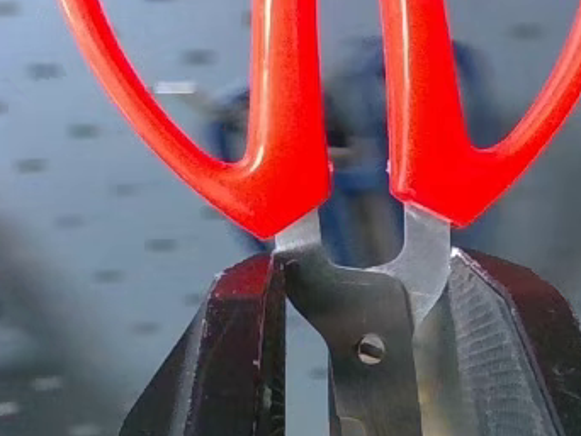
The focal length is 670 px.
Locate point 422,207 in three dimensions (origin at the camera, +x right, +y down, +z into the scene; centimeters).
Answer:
(1.9, -0.1, 9.8)

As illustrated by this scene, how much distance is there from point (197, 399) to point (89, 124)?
0.201m

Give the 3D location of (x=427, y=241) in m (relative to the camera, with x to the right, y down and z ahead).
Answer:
(0.020, 0.004, 0.101)

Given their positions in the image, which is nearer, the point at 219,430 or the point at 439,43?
the point at 219,430

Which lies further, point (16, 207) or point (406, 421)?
point (16, 207)

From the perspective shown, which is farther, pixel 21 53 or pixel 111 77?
pixel 21 53

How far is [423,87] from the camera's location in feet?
0.309

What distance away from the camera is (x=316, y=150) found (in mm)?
97

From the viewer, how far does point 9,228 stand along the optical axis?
0.266 metres

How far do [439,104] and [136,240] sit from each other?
0.187m

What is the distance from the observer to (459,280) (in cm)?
10.0

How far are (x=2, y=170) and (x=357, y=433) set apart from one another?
0.207 m

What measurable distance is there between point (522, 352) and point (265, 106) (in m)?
0.048

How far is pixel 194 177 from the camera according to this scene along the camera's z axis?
0.099 metres

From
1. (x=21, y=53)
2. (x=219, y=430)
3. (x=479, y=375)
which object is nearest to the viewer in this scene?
(x=219, y=430)

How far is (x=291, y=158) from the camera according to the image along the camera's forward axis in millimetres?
97

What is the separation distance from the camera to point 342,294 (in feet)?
0.334

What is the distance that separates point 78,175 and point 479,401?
204mm

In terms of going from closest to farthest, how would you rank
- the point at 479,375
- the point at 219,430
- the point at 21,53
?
the point at 219,430
the point at 479,375
the point at 21,53

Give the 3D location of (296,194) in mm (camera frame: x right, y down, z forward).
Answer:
(1, -3, 99)

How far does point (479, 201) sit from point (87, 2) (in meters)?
0.063

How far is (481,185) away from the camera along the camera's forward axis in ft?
0.322

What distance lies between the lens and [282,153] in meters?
0.097
